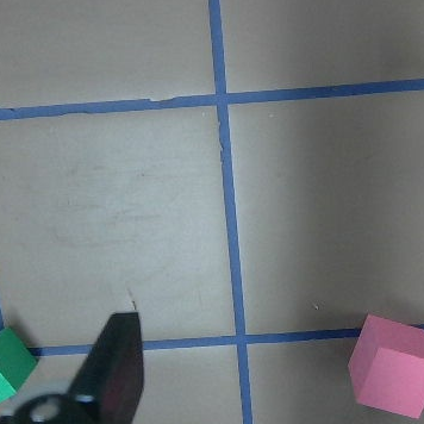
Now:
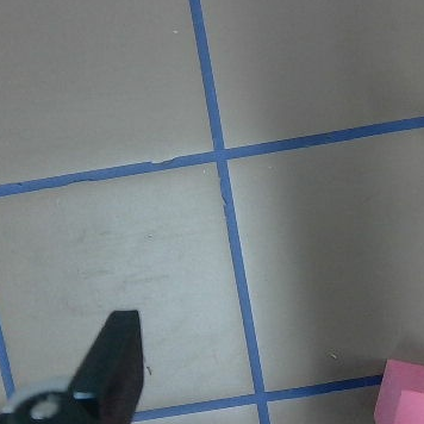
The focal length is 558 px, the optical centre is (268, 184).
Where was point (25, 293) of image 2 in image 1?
[14, 220]
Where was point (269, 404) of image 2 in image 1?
[249, 346]
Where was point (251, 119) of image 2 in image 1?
[257, 65]
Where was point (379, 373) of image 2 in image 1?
[358, 326]
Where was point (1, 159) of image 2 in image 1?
out of view
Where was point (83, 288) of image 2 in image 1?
[73, 220]
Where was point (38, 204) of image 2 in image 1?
[31, 132]
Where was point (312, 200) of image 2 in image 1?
[311, 154]
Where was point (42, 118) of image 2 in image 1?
[38, 43]
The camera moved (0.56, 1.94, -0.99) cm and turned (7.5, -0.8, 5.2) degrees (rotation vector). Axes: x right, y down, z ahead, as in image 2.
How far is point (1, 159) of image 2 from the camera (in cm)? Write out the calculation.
Match in image 1: out of view, so can't triangulate
Depth by eye ≈ 51.1 cm
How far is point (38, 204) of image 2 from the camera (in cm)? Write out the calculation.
Match in image 1: (31, 132)
Lens distortion: small
With the camera's turn undone = (31, 132) rotated by (-7.5, 0.8, -5.2) degrees = (40, 226)
Shift in y = 226 - 204 = 22 px
Pixels from centre = 226 - 184 = 42 px
Depth = (focal length * move down - pixels from centre * move ahead) / shift = (558 * 1.94 - 42 * (-0.99)) / 22 = (1082.52 - (-41.58)) / 22 = 1124.1 / 22 = 51.1 cm
